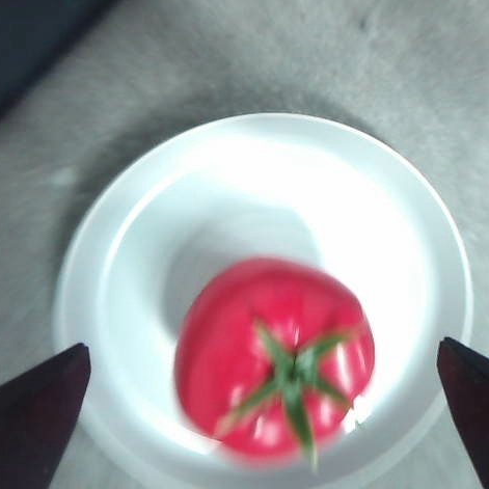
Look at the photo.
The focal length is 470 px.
Check whether the camera can see a plate. Return a boolean. Answer: True
